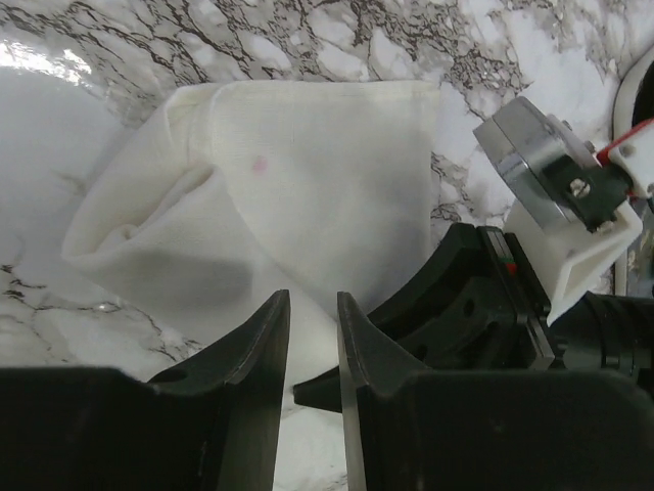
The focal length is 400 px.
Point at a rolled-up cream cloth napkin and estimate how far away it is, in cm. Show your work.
Pixel: (252, 189)
Opposite edges: (190, 337), (342, 84)
Size in pixels = √((342 - 190)² + (337 - 84)²) = 295 px
True size ≈ 14.5 cm
Depth = focal length · true size / size in pixels = 400 · 14.5 / 295 = 19.7 cm
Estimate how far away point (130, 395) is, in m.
0.04
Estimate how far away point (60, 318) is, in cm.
15.7
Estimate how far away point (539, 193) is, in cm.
13.6
